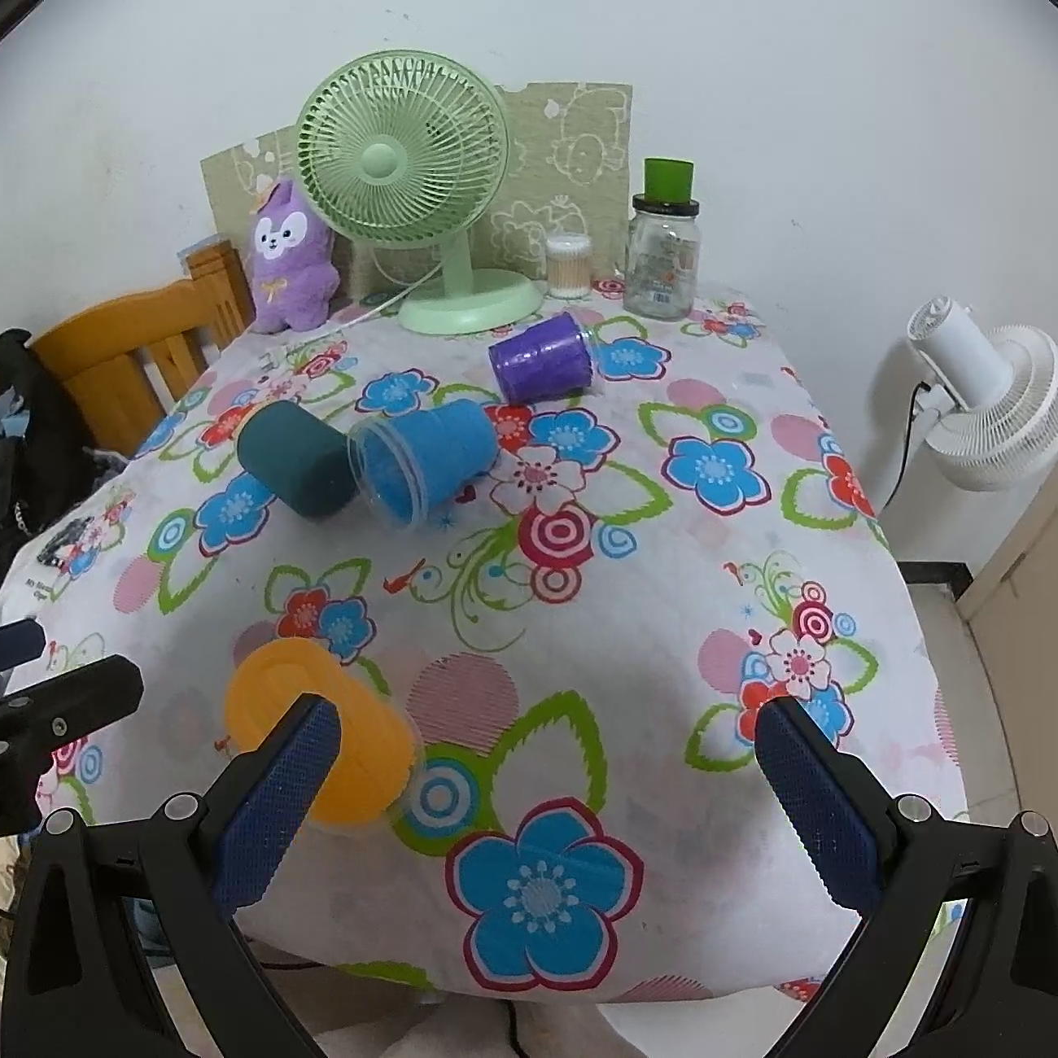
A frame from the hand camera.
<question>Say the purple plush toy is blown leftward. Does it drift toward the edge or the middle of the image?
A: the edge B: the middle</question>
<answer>A</answer>
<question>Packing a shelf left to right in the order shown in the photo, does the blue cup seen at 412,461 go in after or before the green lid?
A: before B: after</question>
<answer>A</answer>
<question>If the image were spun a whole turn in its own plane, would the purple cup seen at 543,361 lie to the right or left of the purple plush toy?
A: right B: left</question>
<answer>A</answer>
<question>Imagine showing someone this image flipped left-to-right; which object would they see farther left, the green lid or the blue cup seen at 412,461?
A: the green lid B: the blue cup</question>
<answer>A</answer>
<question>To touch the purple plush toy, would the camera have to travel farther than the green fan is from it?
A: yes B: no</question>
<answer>A</answer>
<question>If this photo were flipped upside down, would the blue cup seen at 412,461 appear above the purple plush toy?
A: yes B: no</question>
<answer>A</answer>
